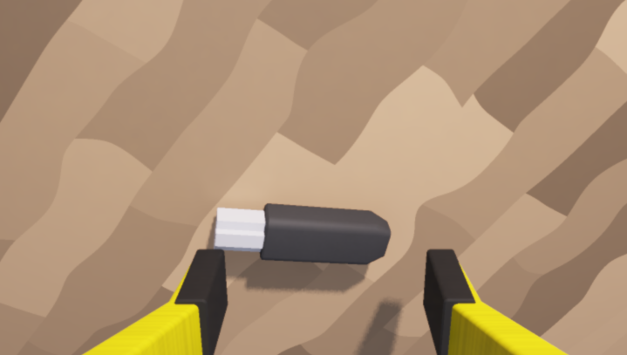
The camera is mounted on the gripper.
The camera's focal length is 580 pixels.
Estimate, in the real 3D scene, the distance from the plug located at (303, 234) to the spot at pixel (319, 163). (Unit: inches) 0.9 inches
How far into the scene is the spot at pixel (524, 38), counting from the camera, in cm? 16.8 centimetres
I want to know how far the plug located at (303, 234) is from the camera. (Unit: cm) 18.2 centimetres
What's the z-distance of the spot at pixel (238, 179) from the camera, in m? 0.182 metres
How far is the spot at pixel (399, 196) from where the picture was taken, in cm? 19.4 centimetres
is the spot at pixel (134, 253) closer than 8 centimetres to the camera no
